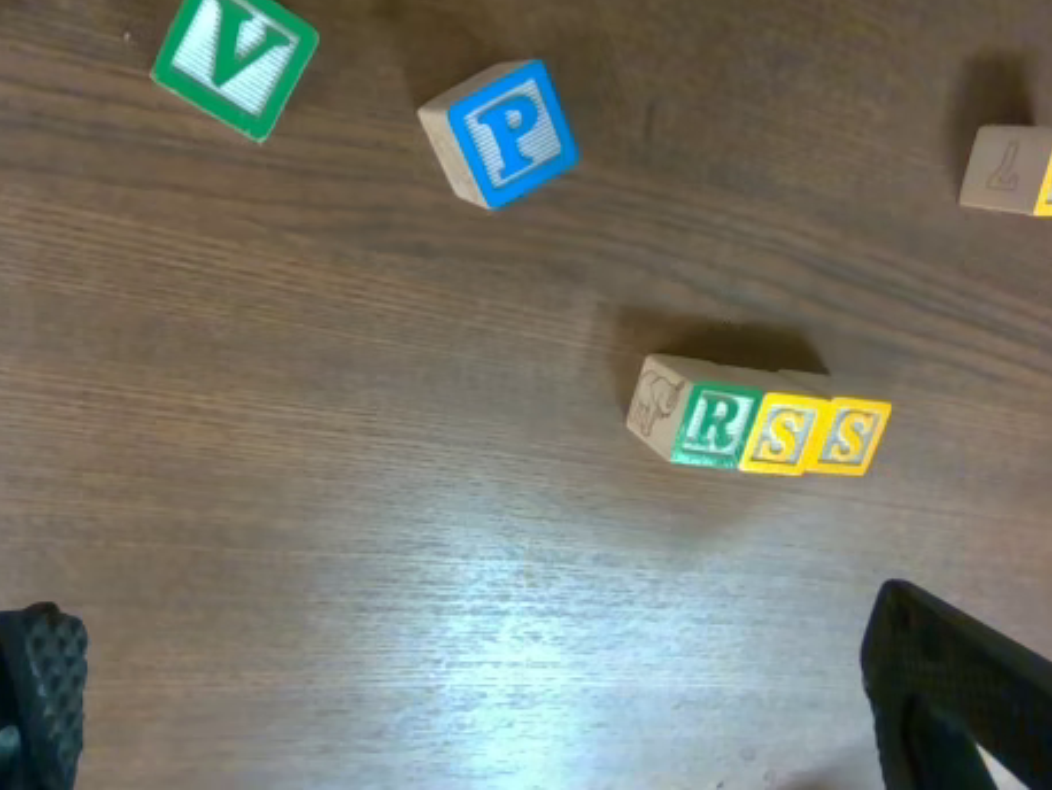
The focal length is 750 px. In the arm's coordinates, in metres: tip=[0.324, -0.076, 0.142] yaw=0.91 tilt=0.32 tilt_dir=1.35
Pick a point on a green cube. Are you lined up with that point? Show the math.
Green cube: at (237, 44)
Going straight down, the gripper lands at: (310, 336)
Offset right in the image: about -0.017 m
Offset up in the image: about 0.081 m
Image right, in the arm's axes = (cos(yaw), sin(yaw)) = (cos(0.91), sin(0.91)) = (0.614, 0.790)
Image up, in the arm's axes = (-sin(yaw), cos(yaw)) = (-0.790, 0.614)
Move = offset right * image right + offset up * image up = -0.017 * (0.614, 0.790) + 0.081 * (-0.790, 0.614) = (-0.074, 0.036) m
New position = tip + move = (0.324, -0.076) + (-0.074, 0.036) = (0.250, -0.040) m
Distance to move = sqrt((-0.074)^2 + 0.036^2) = 0.082 m
Lined up (within 0.02 m)? 0.082 >= 0.02, so no
